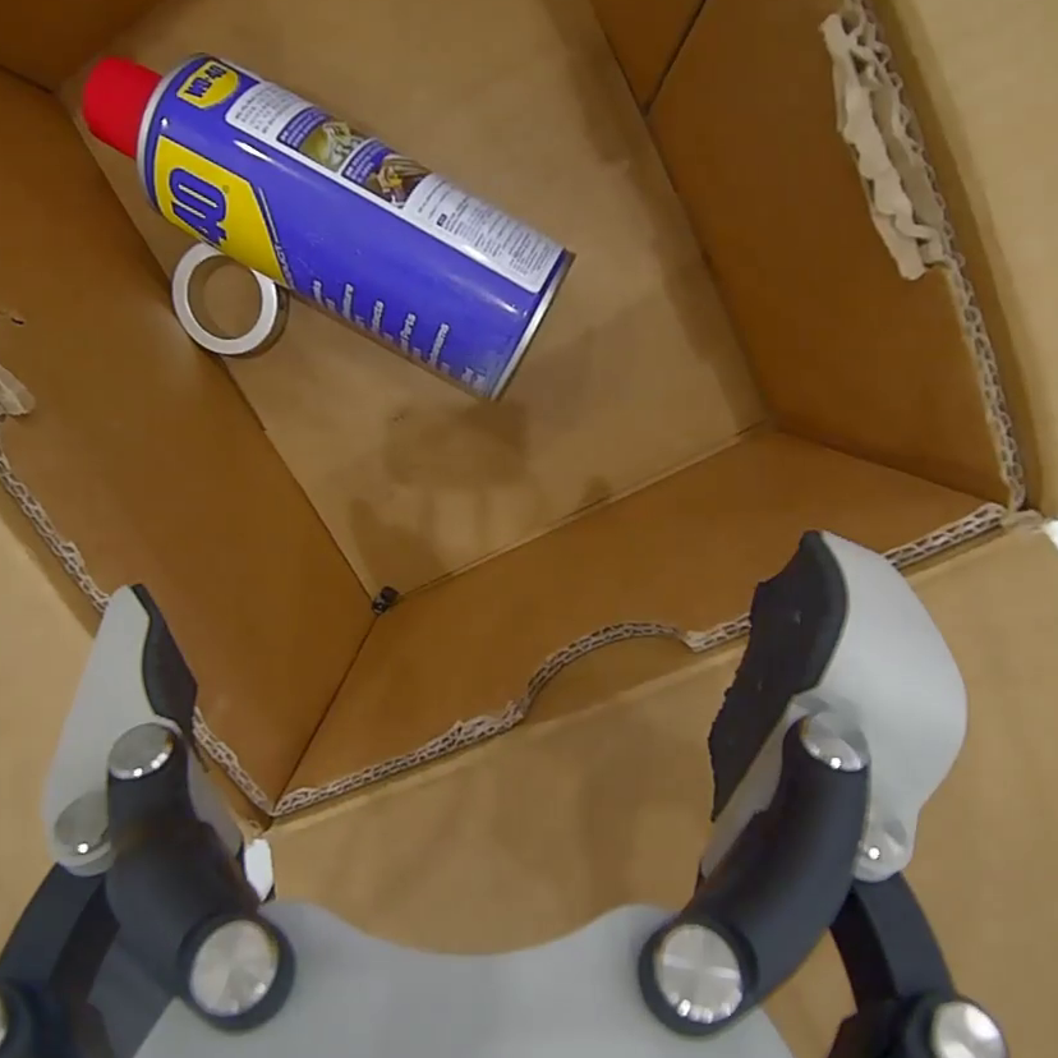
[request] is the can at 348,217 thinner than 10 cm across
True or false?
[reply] true
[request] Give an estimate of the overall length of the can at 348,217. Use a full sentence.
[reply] The maximum extent of the can at 348,217 is roughly 19.5 cm.
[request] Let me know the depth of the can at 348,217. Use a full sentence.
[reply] The range from the camera to the can at 348,217 is 21.2 cm.
